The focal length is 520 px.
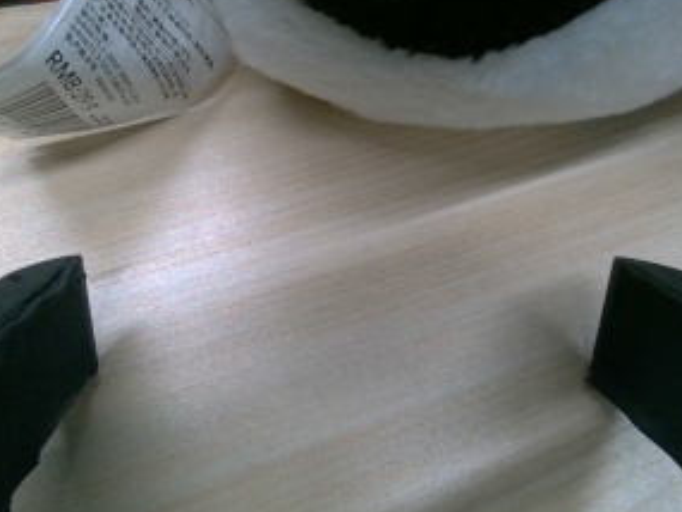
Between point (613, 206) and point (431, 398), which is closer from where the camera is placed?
point (431, 398)

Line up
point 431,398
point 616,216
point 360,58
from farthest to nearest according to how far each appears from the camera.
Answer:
1. point 616,216
2. point 431,398
3. point 360,58

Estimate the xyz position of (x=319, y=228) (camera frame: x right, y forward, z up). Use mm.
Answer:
(-5, 116, 6)

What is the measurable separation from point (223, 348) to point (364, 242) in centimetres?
3.8

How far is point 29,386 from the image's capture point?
0.067 metres

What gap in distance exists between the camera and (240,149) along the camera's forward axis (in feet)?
0.401

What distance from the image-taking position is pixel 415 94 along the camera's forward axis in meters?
0.085

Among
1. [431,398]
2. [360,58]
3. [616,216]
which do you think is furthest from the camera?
[616,216]

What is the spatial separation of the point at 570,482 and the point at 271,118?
0.100m

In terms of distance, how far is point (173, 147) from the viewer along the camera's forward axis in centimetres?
12.1

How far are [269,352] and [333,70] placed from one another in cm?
5.5

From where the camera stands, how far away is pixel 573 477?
100mm

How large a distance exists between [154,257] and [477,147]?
81 mm

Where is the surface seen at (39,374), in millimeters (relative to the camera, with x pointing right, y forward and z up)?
(-42, 69, -17)

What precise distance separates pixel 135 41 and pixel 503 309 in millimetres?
94

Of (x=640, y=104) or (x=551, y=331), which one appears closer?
(x=640, y=104)

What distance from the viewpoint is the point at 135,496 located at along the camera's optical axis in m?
0.091

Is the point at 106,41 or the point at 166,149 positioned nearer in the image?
the point at 106,41

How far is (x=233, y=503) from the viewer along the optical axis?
0.301 ft

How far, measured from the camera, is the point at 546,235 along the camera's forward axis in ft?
0.398

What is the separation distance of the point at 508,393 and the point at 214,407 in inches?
2.28

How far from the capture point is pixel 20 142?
0.116 meters

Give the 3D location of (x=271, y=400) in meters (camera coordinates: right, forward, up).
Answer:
(-0.014, 0.100, -0.028)
